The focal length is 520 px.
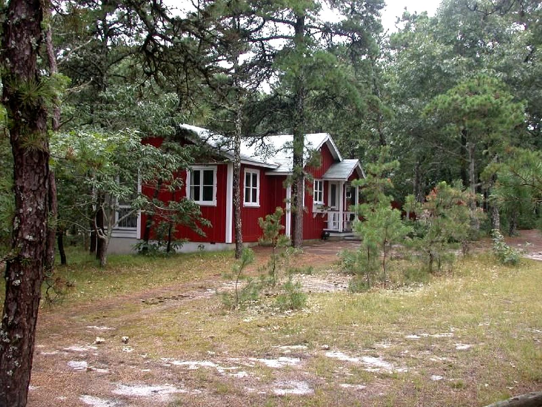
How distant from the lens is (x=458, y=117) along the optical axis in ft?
62.3

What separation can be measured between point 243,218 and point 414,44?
12529 millimetres

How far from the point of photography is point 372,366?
5156 millimetres

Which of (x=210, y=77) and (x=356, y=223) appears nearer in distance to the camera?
(x=210, y=77)

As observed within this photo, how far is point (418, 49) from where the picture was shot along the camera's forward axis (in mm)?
23422

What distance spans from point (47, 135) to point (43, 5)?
0.89 m

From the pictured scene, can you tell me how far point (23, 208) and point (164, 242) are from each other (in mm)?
13765

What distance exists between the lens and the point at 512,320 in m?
7.21

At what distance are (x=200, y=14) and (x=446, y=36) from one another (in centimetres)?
2190

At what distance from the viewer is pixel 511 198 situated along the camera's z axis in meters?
4.80

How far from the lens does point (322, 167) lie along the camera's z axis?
78.7 feet

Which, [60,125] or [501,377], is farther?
[60,125]

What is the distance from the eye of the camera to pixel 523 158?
4641 millimetres

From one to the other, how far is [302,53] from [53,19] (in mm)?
11073

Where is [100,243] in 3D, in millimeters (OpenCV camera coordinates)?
(-4878, 1157, 14906)

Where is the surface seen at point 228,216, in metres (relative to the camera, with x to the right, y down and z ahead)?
(-1.50, 0.45, 18.22)

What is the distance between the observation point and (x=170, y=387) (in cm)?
449

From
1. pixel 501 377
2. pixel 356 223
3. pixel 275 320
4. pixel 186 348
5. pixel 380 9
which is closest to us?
pixel 501 377

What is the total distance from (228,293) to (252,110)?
9.97m

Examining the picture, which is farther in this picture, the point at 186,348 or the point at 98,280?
the point at 98,280

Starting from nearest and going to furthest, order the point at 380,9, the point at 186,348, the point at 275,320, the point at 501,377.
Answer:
the point at 501,377 → the point at 186,348 → the point at 275,320 → the point at 380,9

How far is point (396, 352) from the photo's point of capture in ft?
18.6

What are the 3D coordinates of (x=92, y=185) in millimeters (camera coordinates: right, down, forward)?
(-4076, -420, 11867)
